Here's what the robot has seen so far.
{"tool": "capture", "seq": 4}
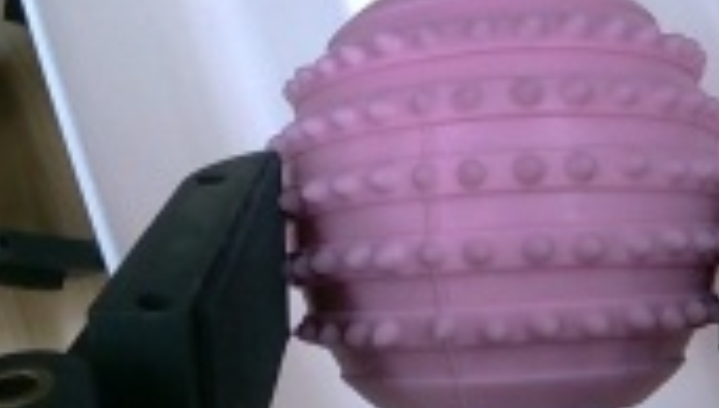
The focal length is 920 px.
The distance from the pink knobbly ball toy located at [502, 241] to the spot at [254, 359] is 27 mm.
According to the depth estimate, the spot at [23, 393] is 73 mm from the camera.
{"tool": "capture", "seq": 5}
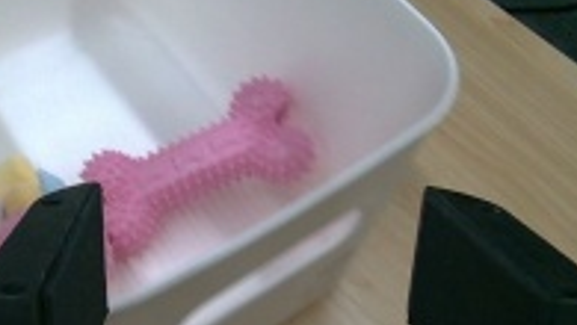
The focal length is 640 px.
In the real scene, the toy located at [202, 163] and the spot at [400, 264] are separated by 125 mm, point to point.
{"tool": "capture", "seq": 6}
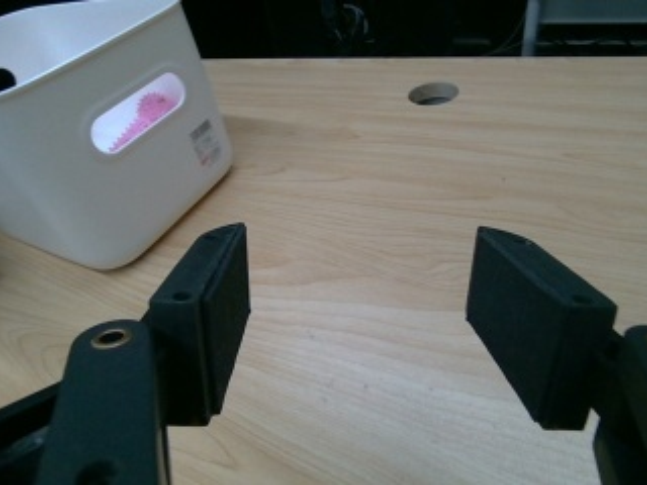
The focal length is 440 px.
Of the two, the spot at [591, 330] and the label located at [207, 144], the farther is the label located at [207, 144].
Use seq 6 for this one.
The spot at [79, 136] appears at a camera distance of 271 mm.
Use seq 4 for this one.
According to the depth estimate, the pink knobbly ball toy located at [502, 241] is 88 mm from the camera.
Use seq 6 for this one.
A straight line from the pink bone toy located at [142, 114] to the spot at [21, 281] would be 174 mm long.
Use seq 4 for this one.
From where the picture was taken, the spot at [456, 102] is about 92 mm away.
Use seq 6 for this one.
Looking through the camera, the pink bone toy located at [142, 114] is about 390 mm away.
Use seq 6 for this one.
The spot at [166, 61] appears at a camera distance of 310 mm.
